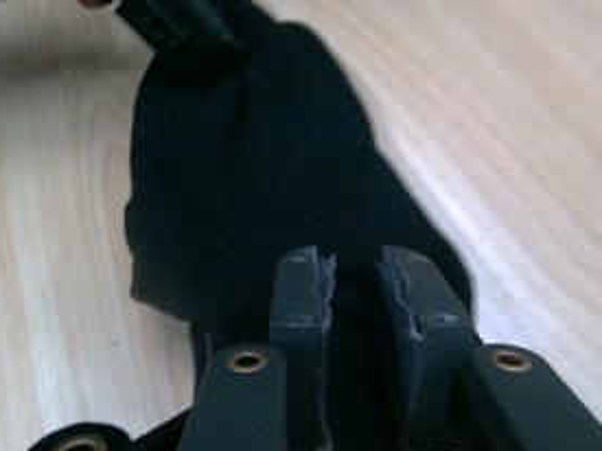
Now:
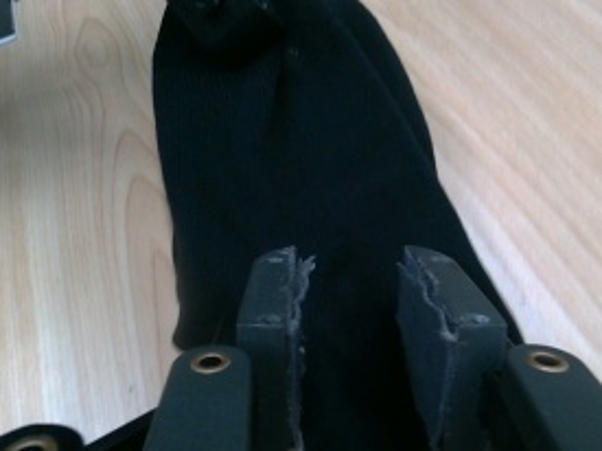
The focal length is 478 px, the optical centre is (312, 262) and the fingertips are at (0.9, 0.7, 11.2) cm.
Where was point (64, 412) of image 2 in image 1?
[53, 370]
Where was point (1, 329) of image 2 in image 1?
out of view
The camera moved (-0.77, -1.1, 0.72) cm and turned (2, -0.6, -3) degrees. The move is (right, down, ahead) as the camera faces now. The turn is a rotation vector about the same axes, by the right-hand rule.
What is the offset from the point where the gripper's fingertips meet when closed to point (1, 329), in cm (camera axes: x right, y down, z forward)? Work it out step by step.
Same point in image 1: out of view, so can't triangulate
Depth by eye: about 16.3 cm
Right of the camera = (x - centre x) * depth / focal length = (1 - 312) * 16.3 / 478 = -10.6 cm
Down from the camera = (y - centre y) * depth / focal length = (329 - 262) * 16.3 / 478 = 2.3 cm
From the fingertips = (right, down, depth) - fingertips = (-10.6, 2.3, 16.3) - (0.9, 0.7, 11.2) = (-11.5, 1.6, 5.1) cm
Would the fingertips close on that exact spot? no
